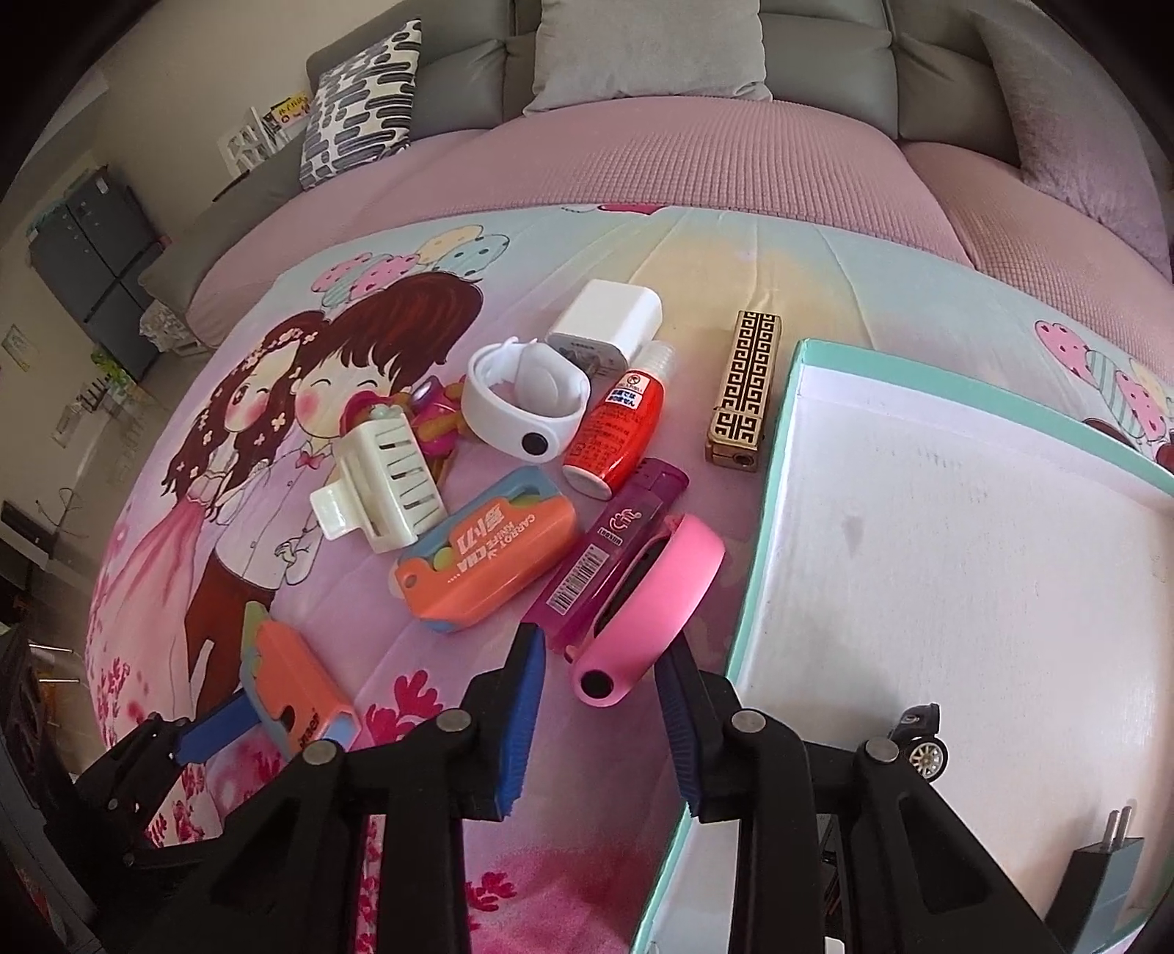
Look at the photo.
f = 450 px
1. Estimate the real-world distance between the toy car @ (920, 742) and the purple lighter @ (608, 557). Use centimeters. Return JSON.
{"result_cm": 11.7}
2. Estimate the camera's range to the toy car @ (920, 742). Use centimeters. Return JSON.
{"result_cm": 8.4}
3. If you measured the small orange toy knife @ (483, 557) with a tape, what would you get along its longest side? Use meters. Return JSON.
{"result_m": 0.070}
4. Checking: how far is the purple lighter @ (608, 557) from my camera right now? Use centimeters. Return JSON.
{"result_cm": 15.6}
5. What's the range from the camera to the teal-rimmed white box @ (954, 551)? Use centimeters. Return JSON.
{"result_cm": 13.0}
